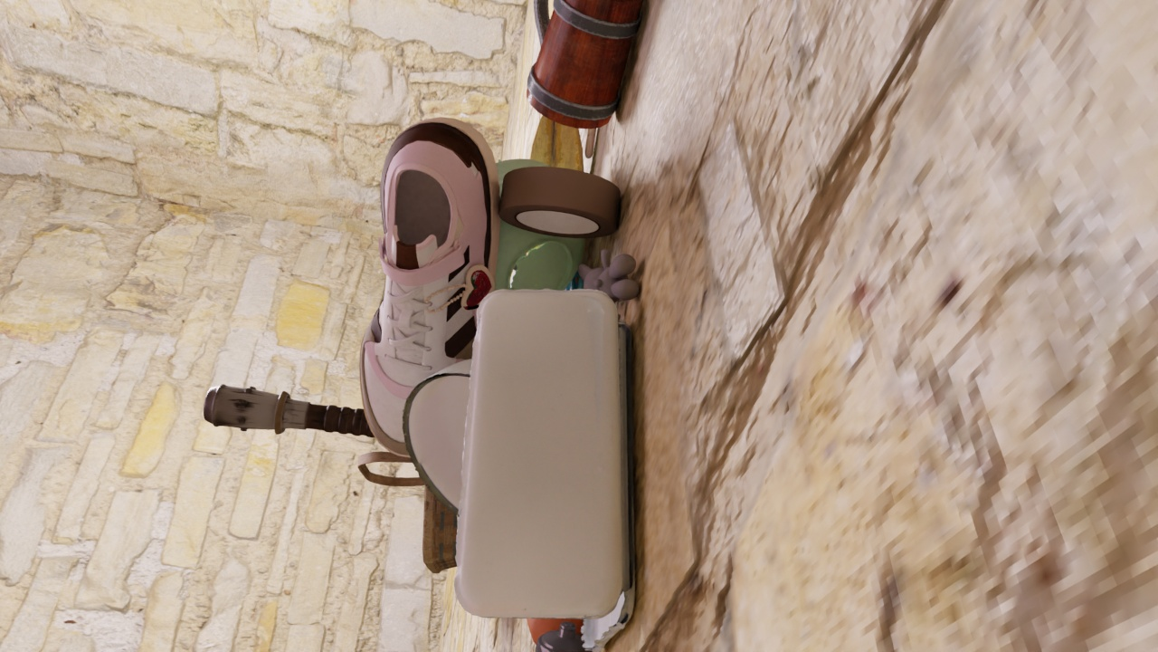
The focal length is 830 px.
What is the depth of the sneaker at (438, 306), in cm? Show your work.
Edge pixels: (444, 118), (404, 454)
Real size parallel to the image plane: about 26.8 cm
Size in pixels = sqrt((444 - 404)^2 + (454 - 118)^2) = 338 px
Distance = focal length * real size / size in pixels = 830 * 26.8 / 338 = 65.8 cm
